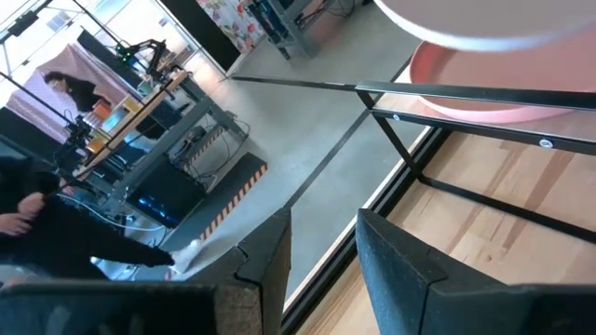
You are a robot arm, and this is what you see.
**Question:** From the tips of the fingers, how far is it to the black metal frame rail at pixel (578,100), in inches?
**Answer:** Looks like 6.2 inches.

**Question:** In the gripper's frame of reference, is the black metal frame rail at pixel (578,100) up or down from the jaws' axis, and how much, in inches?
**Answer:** Go 1.4 inches up.

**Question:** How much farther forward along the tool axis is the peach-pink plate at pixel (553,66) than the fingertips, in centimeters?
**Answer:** 14.0 centimeters forward.

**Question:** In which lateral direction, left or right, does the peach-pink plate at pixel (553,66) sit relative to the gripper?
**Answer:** I'd say right.

